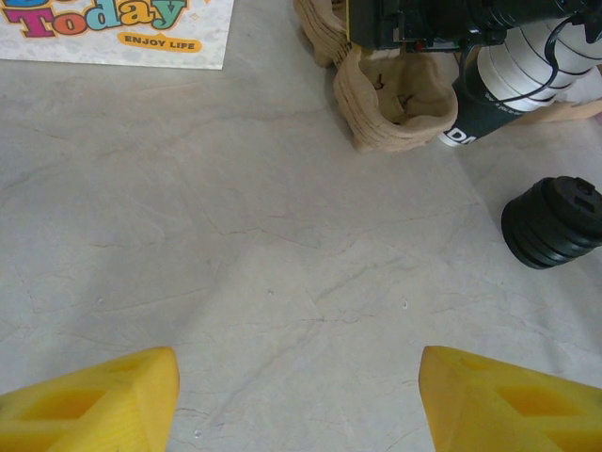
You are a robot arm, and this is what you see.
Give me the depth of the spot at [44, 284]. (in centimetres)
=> It's 28.3 cm away.
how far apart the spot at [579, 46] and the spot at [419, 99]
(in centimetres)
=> Estimated: 13.3 cm.
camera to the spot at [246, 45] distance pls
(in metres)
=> The spot at [246, 45] sits about 0.402 m away.
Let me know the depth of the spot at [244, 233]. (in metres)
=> It's about 0.341 m away.
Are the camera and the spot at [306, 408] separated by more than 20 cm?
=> yes
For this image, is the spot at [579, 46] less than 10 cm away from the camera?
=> no
